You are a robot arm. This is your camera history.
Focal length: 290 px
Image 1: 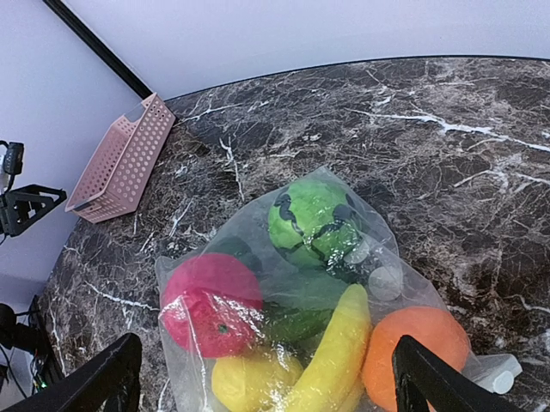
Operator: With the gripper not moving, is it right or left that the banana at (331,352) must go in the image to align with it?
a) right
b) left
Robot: b
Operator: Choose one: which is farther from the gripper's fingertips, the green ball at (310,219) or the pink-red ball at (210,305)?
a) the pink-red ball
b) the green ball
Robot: b
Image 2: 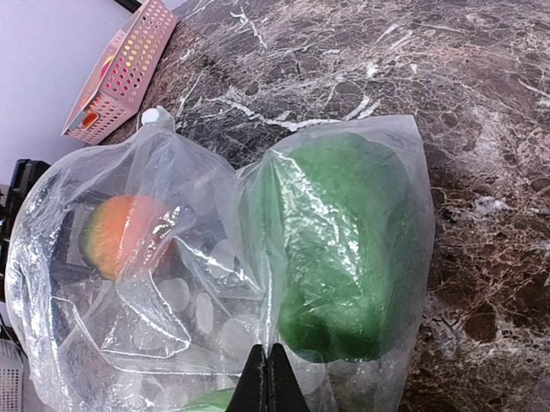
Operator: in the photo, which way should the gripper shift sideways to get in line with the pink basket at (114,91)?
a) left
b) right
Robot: a
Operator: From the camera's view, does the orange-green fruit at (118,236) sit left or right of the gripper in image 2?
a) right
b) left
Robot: b
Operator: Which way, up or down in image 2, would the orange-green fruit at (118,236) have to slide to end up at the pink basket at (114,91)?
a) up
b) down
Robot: a
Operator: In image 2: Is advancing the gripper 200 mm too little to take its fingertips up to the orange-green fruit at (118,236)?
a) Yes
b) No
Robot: b
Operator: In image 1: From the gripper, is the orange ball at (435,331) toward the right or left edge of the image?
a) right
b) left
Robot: a
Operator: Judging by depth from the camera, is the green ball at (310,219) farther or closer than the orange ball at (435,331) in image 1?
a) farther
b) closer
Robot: a
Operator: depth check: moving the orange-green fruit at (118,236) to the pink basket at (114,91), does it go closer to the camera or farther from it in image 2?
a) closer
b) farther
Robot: b
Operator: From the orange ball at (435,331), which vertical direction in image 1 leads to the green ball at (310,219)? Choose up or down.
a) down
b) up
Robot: b
